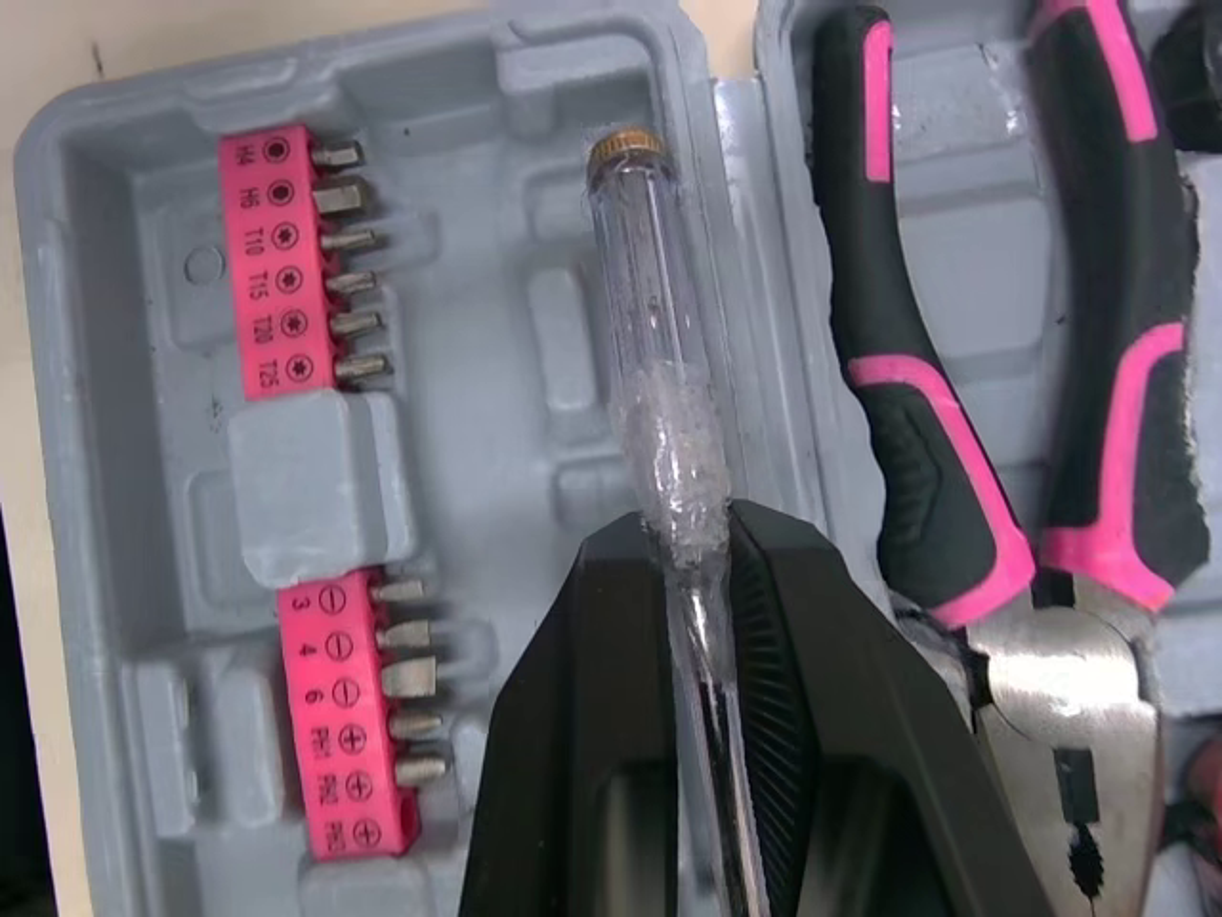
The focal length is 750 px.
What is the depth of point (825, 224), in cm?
12.3
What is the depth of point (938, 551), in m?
0.12
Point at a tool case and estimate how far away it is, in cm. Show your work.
Position in the image: (478, 113)
Edges: (50, 498), (861, 420)
Apparent span = sqrt((861 - 50)^2 + (498 - 420)^2) = 815 px
Physical span: about 13.6 cm
Depth = focal length * physical span / apparent span = 750 * 13.6 / 815 = 12.5 cm
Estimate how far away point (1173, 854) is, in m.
0.12
